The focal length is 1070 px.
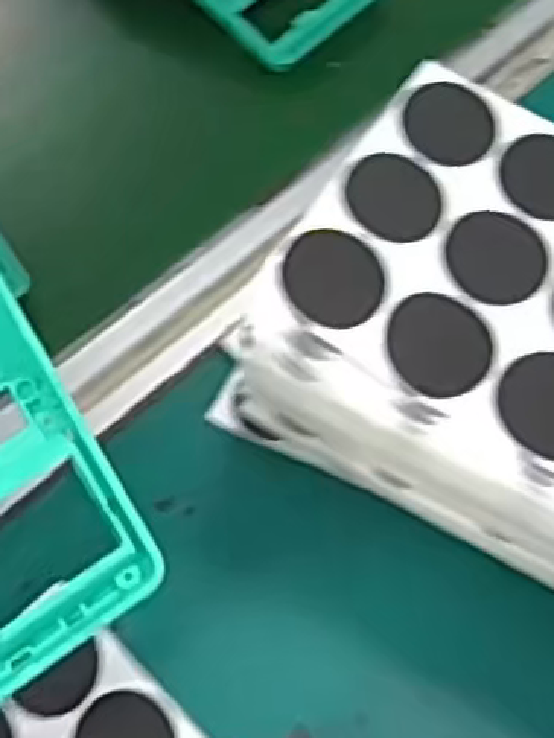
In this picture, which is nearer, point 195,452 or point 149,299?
point 195,452

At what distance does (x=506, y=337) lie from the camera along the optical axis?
325 mm

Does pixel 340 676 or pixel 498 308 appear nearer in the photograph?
pixel 498 308

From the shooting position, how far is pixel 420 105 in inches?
14.22

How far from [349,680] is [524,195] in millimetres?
178

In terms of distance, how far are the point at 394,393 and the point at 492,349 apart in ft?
0.107

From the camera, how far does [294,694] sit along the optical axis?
0.394 metres

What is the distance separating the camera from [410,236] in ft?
1.113

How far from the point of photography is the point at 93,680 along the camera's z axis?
372mm

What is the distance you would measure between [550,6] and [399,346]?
289 mm

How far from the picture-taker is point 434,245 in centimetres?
33.9

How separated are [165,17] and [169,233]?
4.80 inches

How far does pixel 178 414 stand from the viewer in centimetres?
42.0

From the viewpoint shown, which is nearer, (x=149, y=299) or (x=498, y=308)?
(x=498, y=308)

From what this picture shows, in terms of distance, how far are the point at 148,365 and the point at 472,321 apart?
15.5 centimetres

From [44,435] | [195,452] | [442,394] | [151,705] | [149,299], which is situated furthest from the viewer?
[149,299]

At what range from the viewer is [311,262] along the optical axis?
331 mm

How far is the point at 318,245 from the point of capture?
33.3 centimetres

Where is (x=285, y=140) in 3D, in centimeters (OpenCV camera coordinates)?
(0.4, -11.4, 52.3)

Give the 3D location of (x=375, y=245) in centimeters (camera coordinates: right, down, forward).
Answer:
(3.1, -3.9, 33.4)

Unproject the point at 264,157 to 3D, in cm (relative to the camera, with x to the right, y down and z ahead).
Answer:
(-0.6, -10.6, 52.8)

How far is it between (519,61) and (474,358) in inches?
9.62

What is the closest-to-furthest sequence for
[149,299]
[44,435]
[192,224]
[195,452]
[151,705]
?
[44,435] < [151,705] < [195,452] < [149,299] < [192,224]
